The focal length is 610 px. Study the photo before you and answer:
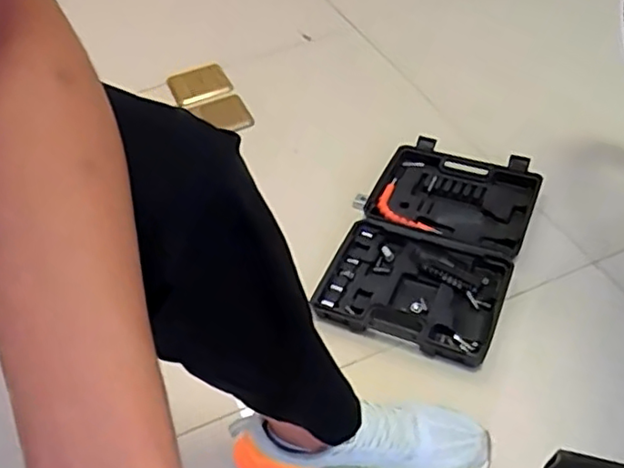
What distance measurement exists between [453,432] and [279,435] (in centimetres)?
18.9

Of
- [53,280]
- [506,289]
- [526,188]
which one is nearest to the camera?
[53,280]

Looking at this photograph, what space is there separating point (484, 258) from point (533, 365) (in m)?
0.16

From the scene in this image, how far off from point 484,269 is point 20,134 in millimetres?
755

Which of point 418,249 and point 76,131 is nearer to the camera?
point 76,131

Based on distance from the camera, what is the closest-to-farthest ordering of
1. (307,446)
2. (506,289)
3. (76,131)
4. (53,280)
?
(53,280), (76,131), (307,446), (506,289)

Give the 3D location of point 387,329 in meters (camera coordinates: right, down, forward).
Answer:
(0.101, 0.128, 0.827)

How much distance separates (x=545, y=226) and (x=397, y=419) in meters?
0.45

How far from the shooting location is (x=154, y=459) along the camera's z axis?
201 millimetres

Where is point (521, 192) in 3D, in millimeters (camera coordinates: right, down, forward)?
(338, -67, 989)

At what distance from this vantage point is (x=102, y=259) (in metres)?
0.23

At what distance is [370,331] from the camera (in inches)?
32.82

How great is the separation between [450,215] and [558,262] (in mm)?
172

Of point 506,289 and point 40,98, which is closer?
point 40,98

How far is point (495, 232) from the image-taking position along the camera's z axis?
93.0 centimetres

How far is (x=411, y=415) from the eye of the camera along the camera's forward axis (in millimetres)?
679

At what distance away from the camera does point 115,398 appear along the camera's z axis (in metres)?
0.21

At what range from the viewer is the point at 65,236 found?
0.22 metres

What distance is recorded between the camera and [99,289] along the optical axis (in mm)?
222

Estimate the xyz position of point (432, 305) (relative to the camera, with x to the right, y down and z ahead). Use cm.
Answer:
(16.5, 9.8, 84.1)

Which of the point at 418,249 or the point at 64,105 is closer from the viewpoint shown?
the point at 64,105

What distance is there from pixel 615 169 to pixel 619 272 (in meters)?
0.26

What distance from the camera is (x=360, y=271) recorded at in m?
0.90
